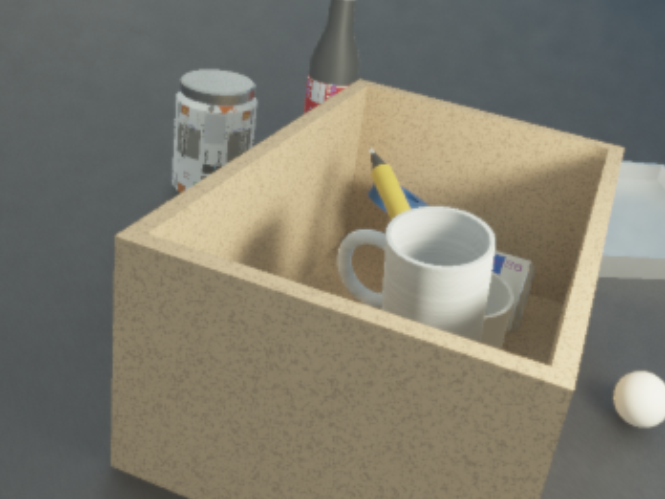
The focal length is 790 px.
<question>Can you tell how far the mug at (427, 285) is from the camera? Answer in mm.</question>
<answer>491 mm.</answer>
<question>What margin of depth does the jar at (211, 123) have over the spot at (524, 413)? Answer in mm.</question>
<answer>420 mm.</answer>
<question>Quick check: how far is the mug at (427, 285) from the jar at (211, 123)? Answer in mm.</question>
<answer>404 mm.</answer>
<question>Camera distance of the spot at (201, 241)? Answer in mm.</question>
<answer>528 mm.</answer>
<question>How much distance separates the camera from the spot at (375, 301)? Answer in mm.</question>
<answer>558 mm.</answer>
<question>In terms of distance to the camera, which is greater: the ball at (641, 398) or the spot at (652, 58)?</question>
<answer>The spot at (652, 58).</answer>
